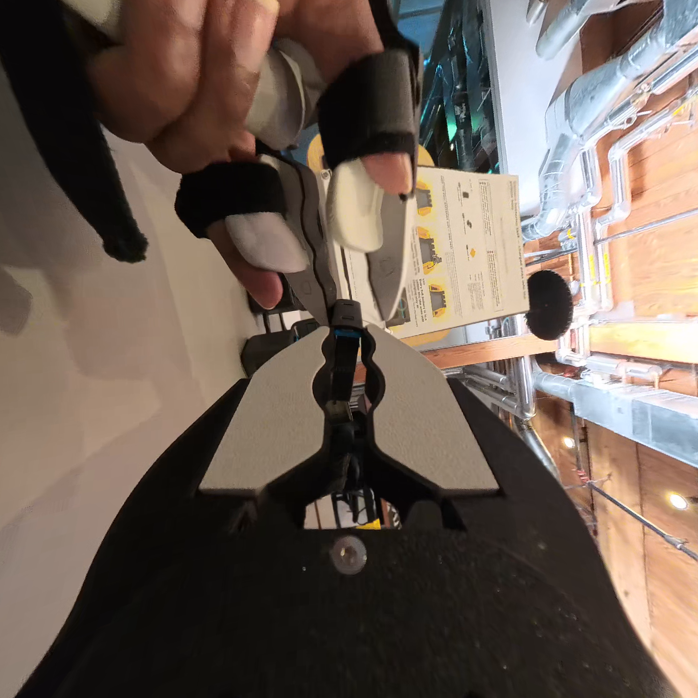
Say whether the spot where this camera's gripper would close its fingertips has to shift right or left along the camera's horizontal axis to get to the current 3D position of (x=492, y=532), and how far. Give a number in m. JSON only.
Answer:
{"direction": "right", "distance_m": 0.027}

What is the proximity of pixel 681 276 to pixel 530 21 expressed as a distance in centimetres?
250.6

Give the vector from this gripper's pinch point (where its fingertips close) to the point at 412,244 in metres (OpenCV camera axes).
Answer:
(0.107, -0.168, 0.350)

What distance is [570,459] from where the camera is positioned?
386.7 cm

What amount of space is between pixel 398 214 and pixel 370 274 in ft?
0.095

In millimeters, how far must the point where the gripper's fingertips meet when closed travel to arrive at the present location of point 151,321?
111

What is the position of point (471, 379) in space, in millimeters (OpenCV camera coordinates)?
(1883, 473, 4508)

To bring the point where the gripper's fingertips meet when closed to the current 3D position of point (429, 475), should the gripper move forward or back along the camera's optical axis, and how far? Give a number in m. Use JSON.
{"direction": "back", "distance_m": 0.078}

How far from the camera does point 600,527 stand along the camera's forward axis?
323.2cm

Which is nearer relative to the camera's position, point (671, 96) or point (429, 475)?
point (429, 475)

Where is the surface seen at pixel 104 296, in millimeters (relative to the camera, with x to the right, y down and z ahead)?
(-111, -24, 133)

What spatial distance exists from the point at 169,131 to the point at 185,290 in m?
0.122

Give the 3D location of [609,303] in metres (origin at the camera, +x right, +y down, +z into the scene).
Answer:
(2.324, -0.410, 2.610)

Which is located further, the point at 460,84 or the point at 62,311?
the point at 460,84

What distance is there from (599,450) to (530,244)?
2.471 metres

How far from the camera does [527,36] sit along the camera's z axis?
2558 mm

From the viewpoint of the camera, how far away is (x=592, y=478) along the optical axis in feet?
10.495

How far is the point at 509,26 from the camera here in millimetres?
2546

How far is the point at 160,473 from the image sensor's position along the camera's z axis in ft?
0.219

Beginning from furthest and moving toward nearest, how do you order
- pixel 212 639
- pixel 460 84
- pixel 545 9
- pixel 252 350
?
pixel 460 84, pixel 545 9, pixel 252 350, pixel 212 639

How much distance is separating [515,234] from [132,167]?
667 mm

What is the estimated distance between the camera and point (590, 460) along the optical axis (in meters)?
3.393

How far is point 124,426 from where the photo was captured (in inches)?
5.20

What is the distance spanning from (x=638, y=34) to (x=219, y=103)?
4.076m

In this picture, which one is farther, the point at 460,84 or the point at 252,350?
the point at 460,84

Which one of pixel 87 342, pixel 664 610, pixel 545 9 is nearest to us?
pixel 87 342

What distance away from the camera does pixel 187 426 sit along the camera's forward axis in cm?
17.9
